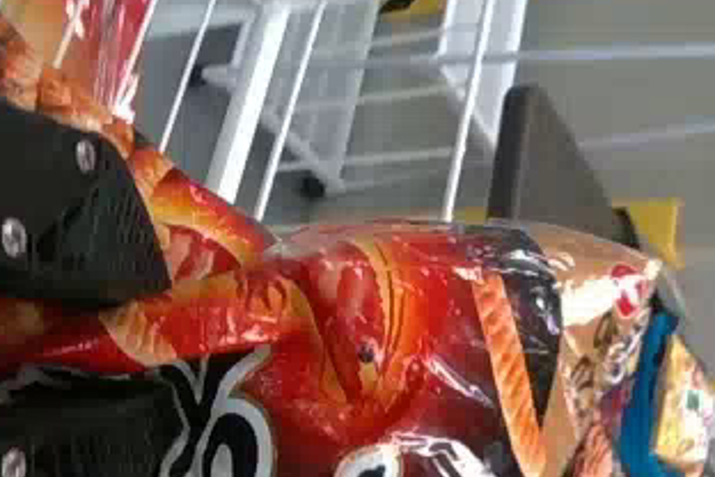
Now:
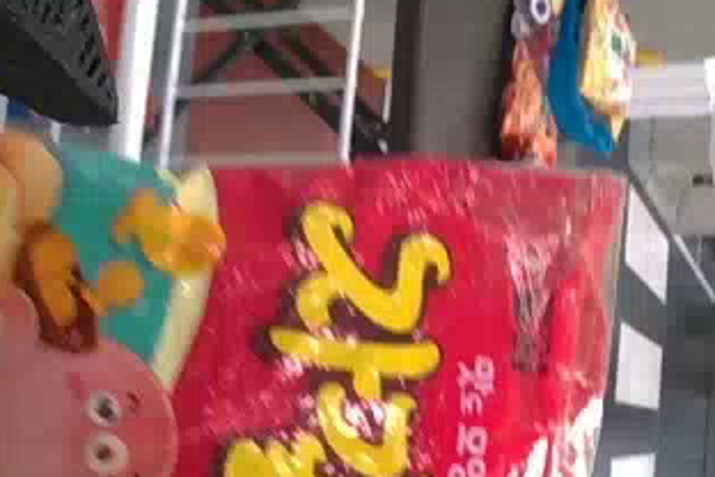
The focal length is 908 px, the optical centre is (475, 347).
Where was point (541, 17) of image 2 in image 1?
[615, 378]
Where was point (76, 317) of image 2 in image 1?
out of view
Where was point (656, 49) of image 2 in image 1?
out of view
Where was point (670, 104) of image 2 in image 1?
out of view
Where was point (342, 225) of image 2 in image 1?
out of view
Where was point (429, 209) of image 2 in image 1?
out of view
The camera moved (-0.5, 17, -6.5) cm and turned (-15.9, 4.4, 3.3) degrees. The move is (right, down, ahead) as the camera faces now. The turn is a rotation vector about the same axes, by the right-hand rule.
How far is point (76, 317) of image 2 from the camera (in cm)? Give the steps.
Same point in image 1: out of view, so can't triangulate
Estimated depth ~ 23.0 cm
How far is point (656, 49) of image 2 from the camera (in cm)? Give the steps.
Same point in image 1: out of view, so can't triangulate
Estimated depth ~ 221.0 cm
